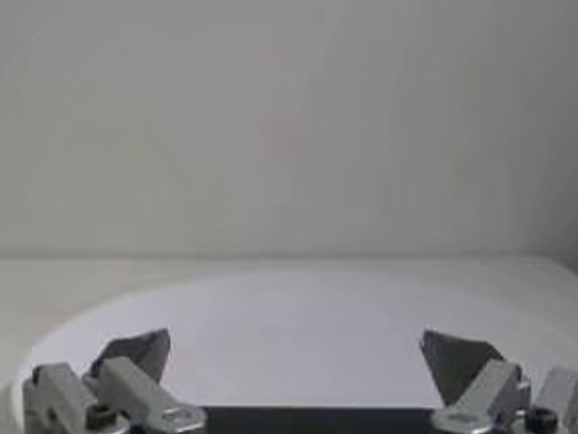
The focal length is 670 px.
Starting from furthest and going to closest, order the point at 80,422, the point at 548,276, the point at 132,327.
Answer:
1. the point at 548,276
2. the point at 132,327
3. the point at 80,422

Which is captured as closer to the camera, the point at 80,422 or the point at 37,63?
the point at 80,422

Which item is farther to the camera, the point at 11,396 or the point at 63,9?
the point at 63,9

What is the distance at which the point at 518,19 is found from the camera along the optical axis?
0.654m

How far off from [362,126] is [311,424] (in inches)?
21.11

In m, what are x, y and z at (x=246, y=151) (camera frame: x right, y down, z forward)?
(-0.044, -0.068, 0.679)

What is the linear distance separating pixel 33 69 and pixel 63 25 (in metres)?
0.055

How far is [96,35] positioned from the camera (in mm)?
654

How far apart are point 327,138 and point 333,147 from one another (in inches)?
0.41

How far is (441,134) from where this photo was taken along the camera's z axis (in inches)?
26.67

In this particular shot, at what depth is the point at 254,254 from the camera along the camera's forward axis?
701mm

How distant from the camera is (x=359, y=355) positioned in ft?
1.456

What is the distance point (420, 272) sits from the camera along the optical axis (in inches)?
25.38

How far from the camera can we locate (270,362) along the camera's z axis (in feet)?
1.428

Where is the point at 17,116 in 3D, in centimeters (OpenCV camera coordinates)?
(-28.0, -10.3, 66.9)

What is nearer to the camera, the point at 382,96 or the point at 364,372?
the point at 364,372

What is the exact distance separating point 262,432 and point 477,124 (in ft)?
1.879

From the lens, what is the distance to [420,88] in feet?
2.189

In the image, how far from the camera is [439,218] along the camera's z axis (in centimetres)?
69.6

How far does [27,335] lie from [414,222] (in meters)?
0.394

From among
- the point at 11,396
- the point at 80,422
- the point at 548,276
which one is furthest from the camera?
the point at 548,276

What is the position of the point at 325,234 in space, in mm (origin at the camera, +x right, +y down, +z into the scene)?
(37, 17, 698)
